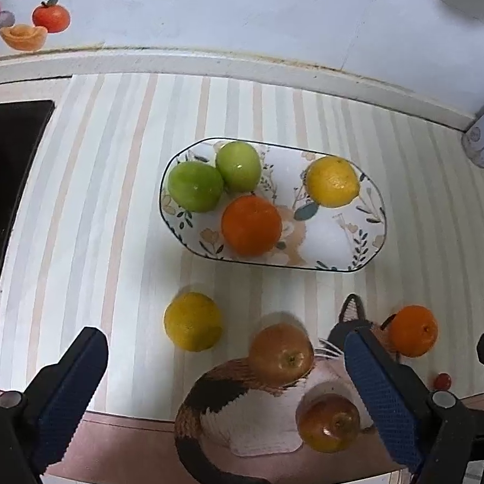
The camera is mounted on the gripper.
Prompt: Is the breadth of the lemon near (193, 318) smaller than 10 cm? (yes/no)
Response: yes

